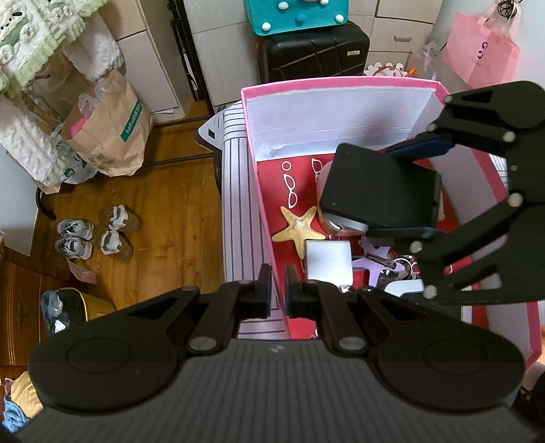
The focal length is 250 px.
### please estimate depth for the pink cardboard box seen at (341, 81)
Use cm. Just the number.
19.6

### Estimate how far the spot at pixel (157, 108) lies from the white square block seen at (329, 261) in the physical scene. Use cm. Just the number.
118.0

### depth check: the spot at pixel (162, 286) beyond the tan starfish seen at (300, 226)? Answer yes or no.
yes

### Could you estimate how far the white square block seen at (329, 261) is from the camera (cm)? Just the number.
21.4

### Distance of the spot at pixel (157, 108) from the lens (cm)? Just the number.
106.2

### Find the real distance, not the image one, between the pink cardboard box seen at (341, 81) and the spot at pixel (69, 190). Use cm. Just the number.
146.3

### From where the camera sits, does the spot at pixel (69, 190) lie nearer than the spot at pixel (145, 37)? Answer yes or no.
no

### What's the z-distance of the spot at pixel (185, 147) from the camera (cm)? Just the number.
109.4

